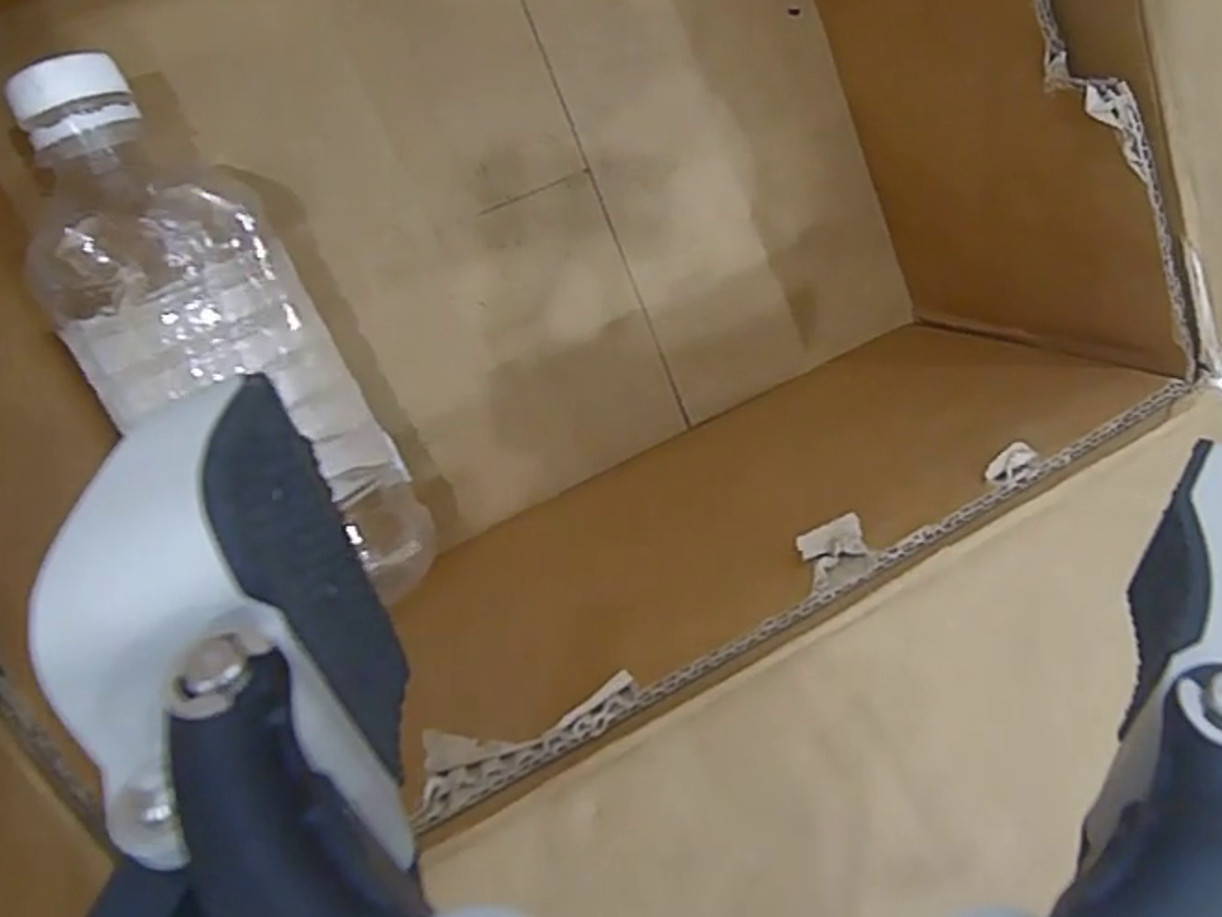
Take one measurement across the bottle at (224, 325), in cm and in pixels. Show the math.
Actual size ~ 6.6 cm
Edges: (100, 399), (299, 281)
Size in the image = sqrt((299 - 100)**2 + (399 - 281)**2) = 231 px
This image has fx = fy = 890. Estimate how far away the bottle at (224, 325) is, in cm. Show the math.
Depth = focal length * actual size / size in the image = 890 * 6.6 / 231 = 25.4 cm
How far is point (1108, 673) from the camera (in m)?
0.226
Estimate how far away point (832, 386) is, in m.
0.353
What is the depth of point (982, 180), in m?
0.306
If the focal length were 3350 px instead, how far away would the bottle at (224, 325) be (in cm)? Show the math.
Depth = focal length * actual size / size in the image = 3350 * 6.6 / 231 = 95.7 cm
